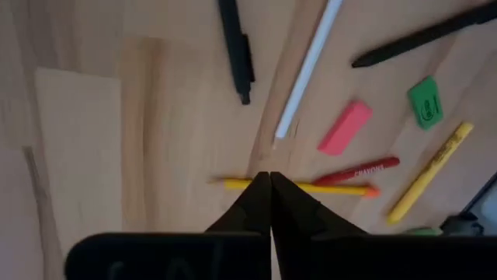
Q1. Estimate the camera's range to the red crayon at (357, 169).
(A) 51 millimeters
(B) 111 millimeters
(C) 240 millimeters
A1. C

Q2. how far is the pink eraser at (346, 127) from the red crayon at (357, 169) in real life
(A) 91 millimeters
(B) 58 millimeters
(C) 37 millimeters
(D) 142 millimeters
A2. B

Q3. Give me the direct distance from the green eraser at (423, 103) to the yellow-orange pencil at (335, 190).
(A) 106 millimeters
(B) 58 millimeters
A3. A

Q4. Compute the depth of the black pen at (236, 47) in camera coordinates.
(A) 36 millimeters
(B) 72 millimeters
(C) 18 millimeters
(D) 146 millimeters
A4. D

Q5. How far from the camera would you say the green eraser at (423, 103) is?
(A) 72 millimeters
(B) 124 millimeters
(C) 42 millimeters
(D) 212 millimeters
A5. D

Q6. Now find how far the white pencil at (308, 66) is from the black pen at (236, 47).
(A) 25 millimeters
(B) 52 millimeters
(C) 108 millimeters
(D) 12 millimeters
A6. B

Q7. How wide is the green eraser at (423, 103), so I know how far to open the claw?
(A) 24 millimeters
(B) 36 millimeters
A7. A

Q8. What's the end-to-end length of the pink eraser at (346, 127)?
(A) 93 millimeters
(B) 27 millimeters
(C) 50 millimeters
(D) 171 millimeters
A8. C

